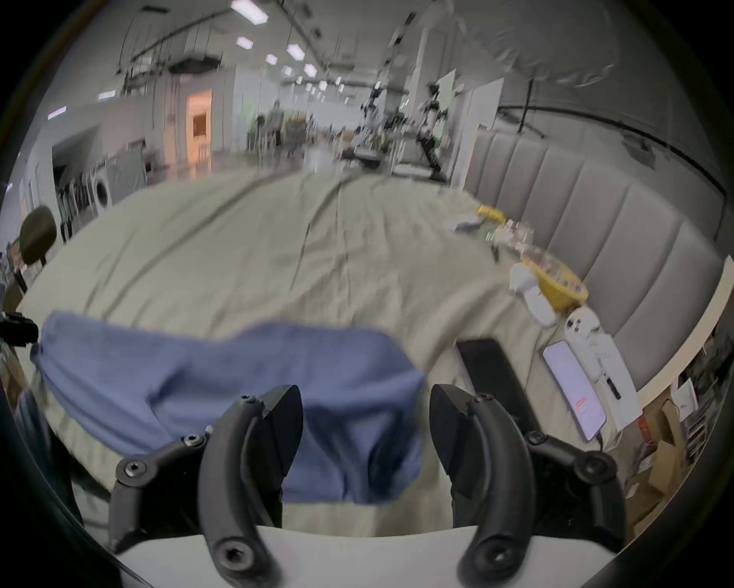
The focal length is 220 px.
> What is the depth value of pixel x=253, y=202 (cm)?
It's 50.9 centimeters away.
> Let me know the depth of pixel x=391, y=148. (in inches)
I'd estimate 152.2 inches.
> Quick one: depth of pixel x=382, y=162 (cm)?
Approximately 369.1 centimeters.
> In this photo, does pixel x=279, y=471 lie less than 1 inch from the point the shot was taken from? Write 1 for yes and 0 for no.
0
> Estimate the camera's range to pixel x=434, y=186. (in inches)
Pixel x=434, y=186 sits about 36.5 inches away.
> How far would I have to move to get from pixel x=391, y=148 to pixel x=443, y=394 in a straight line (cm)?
They're about 489.3 centimeters apart.
